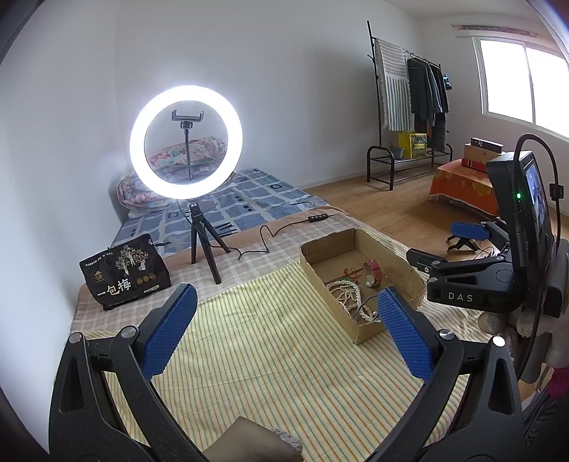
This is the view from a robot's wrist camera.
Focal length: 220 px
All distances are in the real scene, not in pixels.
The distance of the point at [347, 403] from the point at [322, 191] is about 1.873 m.
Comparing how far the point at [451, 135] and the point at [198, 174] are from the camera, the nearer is the point at [198, 174].
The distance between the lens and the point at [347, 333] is 0.347 m.
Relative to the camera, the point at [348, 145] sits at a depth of 2.093 m.
